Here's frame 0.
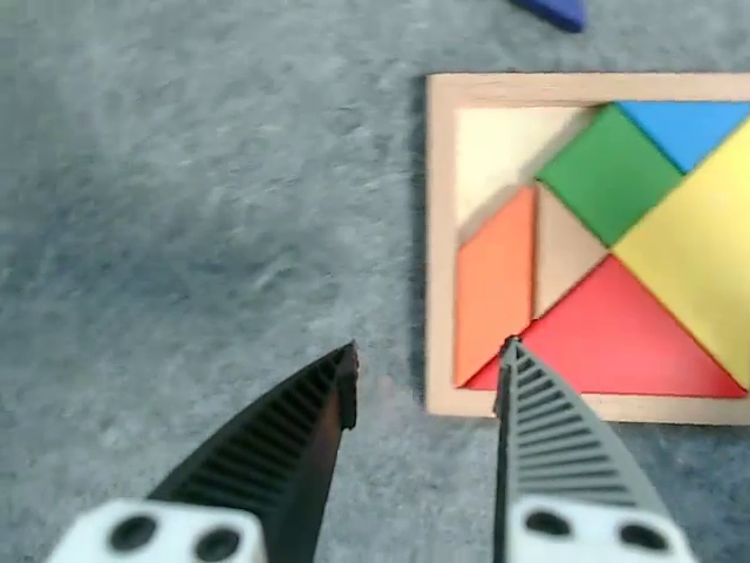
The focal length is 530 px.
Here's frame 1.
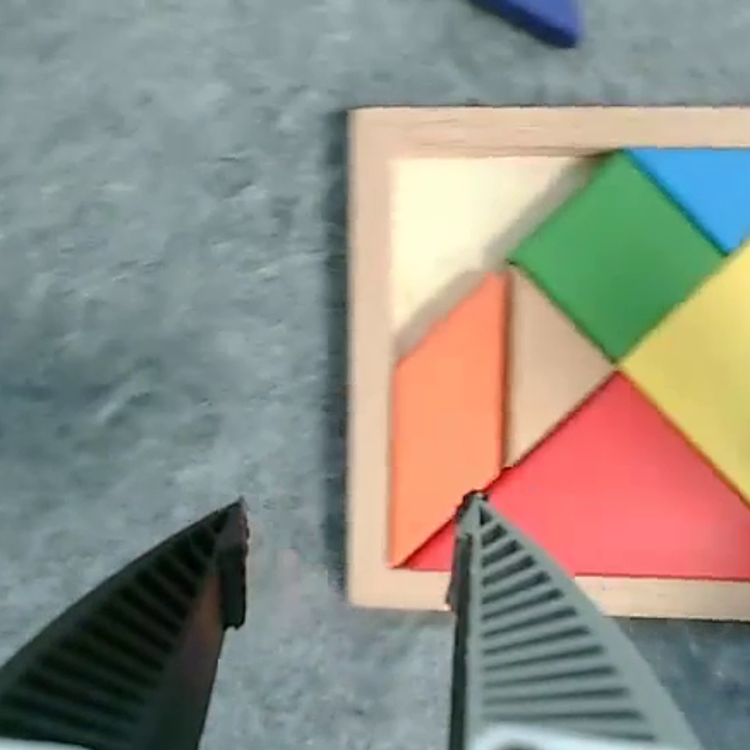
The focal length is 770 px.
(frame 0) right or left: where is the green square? right
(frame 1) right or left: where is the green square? right
